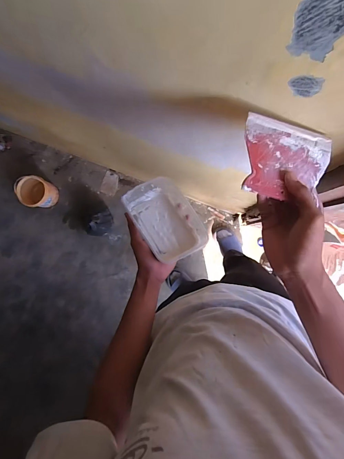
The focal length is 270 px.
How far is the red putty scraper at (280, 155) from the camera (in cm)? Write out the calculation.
Opposite edges: (245, 144), (331, 144)
Actual size ≈ 11.1 cm
Size in pixels = 331 − 245 = 86 px
Distance from the camera = focal length × actual size / size in pixels = 270 × 11.1 / 86 = 34.8 cm
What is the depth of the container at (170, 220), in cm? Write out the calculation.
Opposite edges: (143, 182), (188, 255)
Actual size ≈ 17.6 cm
Size in pixels = √((188 − 143)² + (255 − 182)²) = 86 px
Distance from the camera = focal length × actual size / size in pixels = 270 × 17.6 / 86 = 55.3 cm
